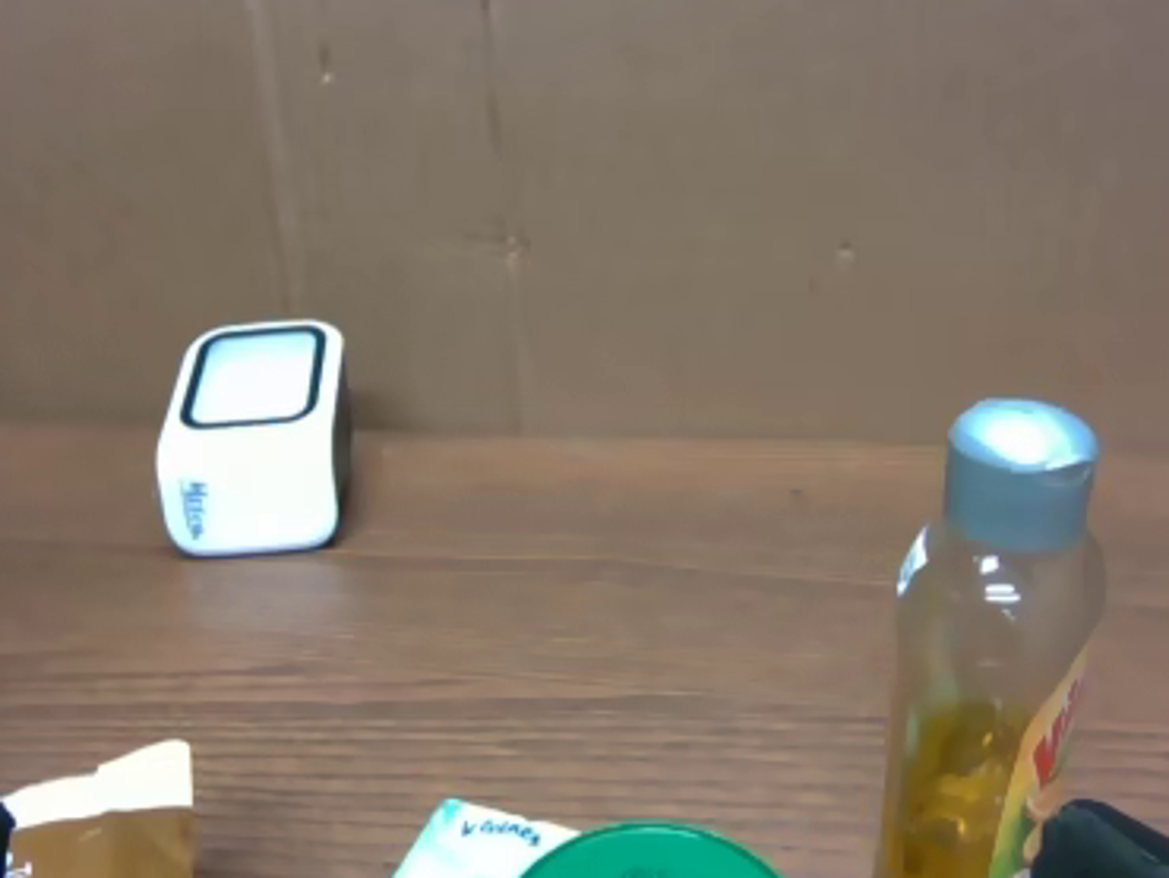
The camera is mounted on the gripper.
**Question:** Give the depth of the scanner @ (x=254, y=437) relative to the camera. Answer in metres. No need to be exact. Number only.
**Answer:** 0.52

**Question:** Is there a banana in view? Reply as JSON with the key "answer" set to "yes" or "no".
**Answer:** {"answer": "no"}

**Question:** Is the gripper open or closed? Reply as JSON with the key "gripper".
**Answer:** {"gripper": "open"}

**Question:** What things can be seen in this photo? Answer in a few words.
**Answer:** white device with a square window, bottle of yellow liquid, brown packet, green round object, whitish item with writing, wooden surface, gripper tips

